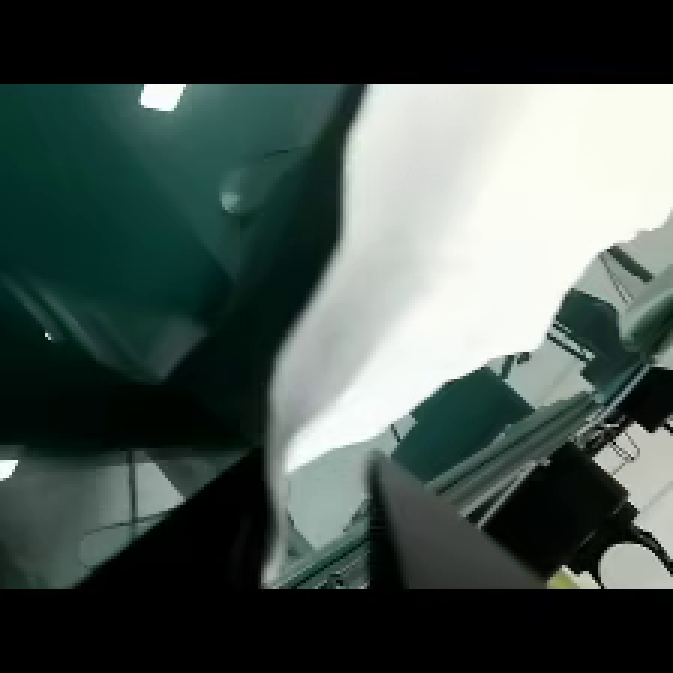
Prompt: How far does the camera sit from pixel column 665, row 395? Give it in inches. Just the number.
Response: 45.6

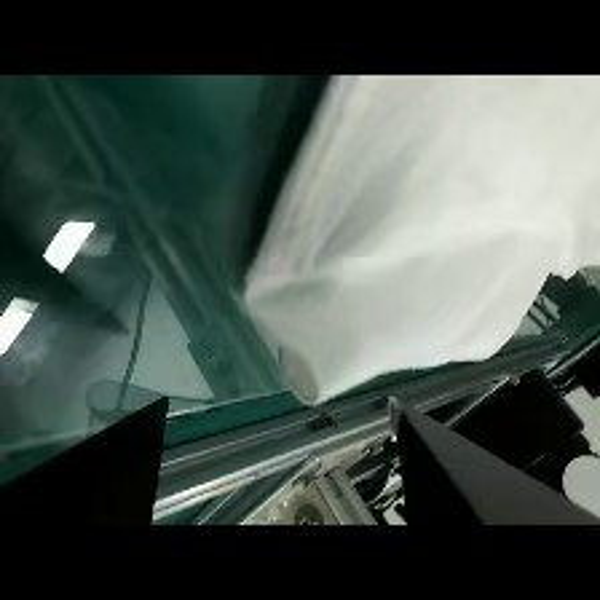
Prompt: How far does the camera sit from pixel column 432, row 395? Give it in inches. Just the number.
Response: 19.0

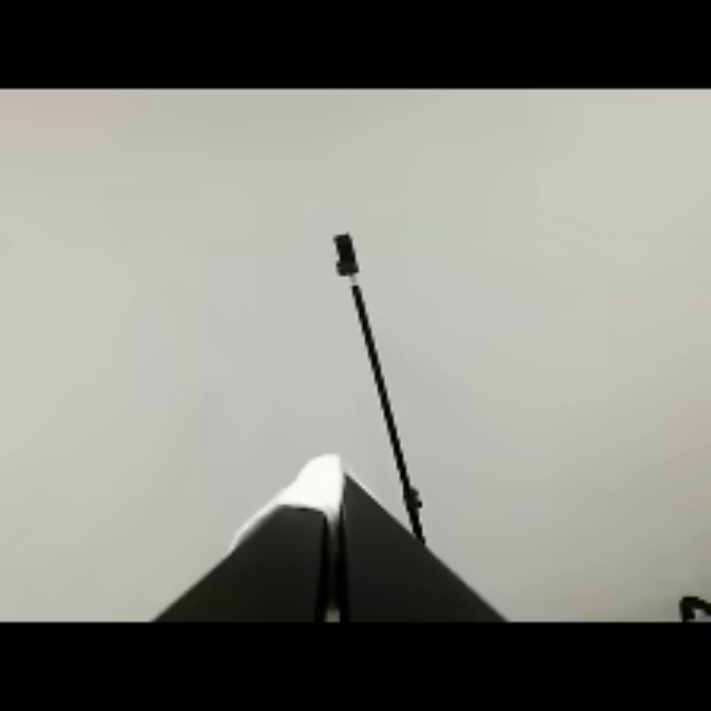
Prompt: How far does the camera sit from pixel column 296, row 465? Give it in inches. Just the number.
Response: 53.6

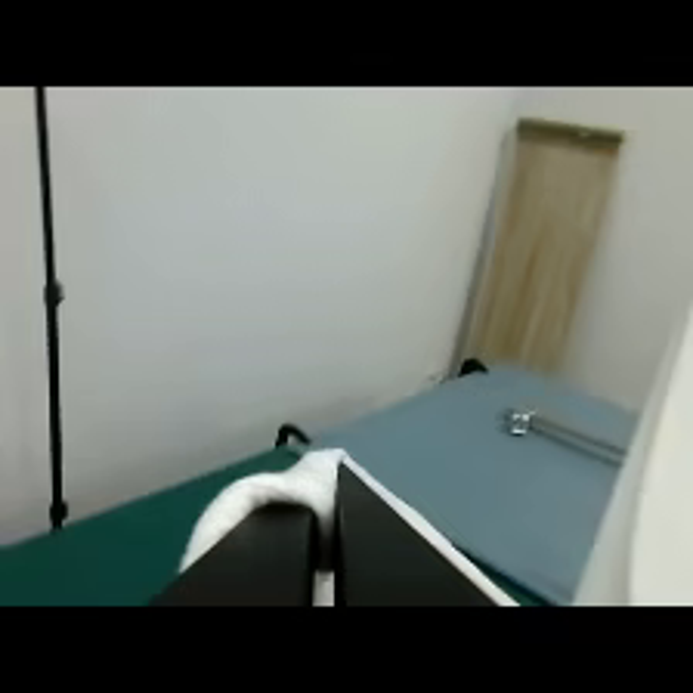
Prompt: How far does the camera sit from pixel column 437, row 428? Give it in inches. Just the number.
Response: 72.2

